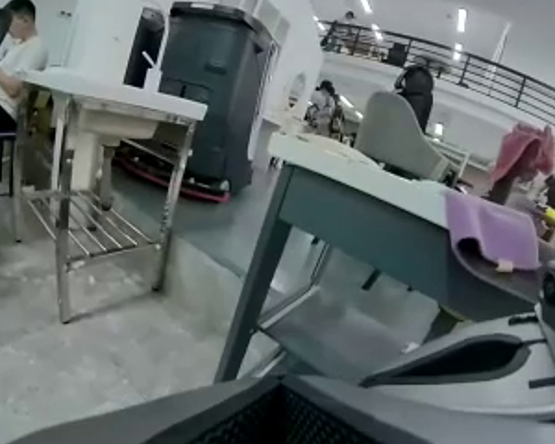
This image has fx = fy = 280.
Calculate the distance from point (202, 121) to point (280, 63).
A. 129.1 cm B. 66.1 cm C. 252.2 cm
C. 252.2 cm
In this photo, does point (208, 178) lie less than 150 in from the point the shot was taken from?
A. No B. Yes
B. Yes
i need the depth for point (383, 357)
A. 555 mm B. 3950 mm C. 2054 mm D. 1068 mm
A. 555 mm
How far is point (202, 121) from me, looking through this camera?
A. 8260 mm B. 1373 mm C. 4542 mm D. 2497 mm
B. 1373 mm
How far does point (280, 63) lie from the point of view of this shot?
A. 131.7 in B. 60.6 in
A. 131.7 in
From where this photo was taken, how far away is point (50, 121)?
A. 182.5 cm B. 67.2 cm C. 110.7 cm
A. 182.5 cm
